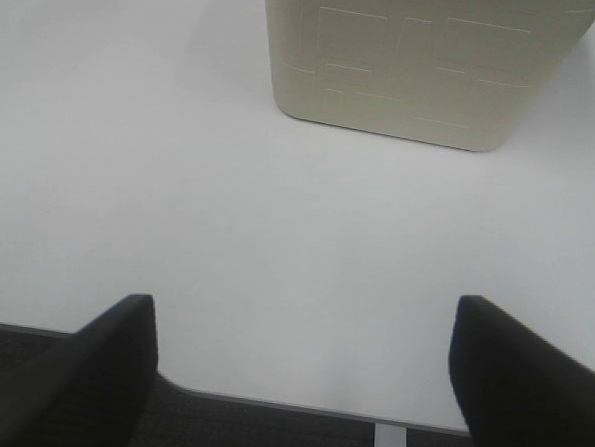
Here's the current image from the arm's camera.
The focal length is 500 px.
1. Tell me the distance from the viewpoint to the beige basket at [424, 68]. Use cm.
38.8 cm
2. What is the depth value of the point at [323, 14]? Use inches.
14.2 in
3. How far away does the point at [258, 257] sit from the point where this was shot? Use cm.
40.0 cm
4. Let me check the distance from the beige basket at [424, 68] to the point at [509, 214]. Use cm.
15.2 cm
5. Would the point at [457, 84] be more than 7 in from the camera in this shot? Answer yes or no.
Yes
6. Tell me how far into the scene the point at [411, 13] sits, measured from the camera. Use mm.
345 mm
